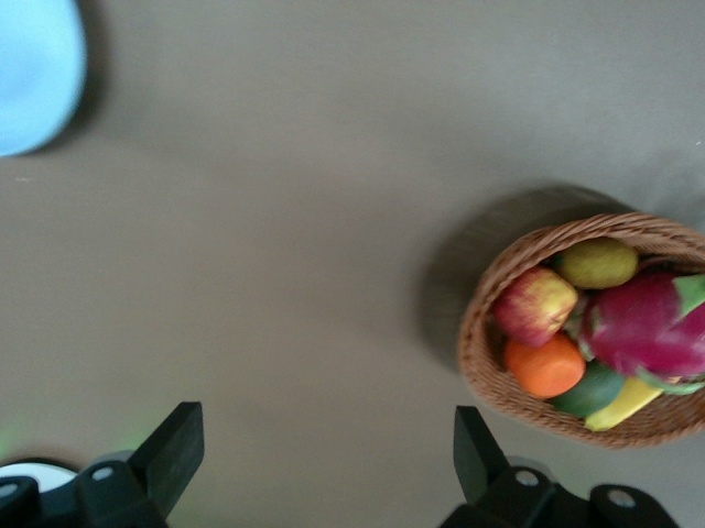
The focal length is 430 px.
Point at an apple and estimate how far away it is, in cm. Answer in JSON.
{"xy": [534, 305], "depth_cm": 36.2}
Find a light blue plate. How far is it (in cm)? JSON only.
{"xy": [42, 41], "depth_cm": 31.1}
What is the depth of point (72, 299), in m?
0.431
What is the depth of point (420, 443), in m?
0.559
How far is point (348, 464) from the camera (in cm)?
57.2
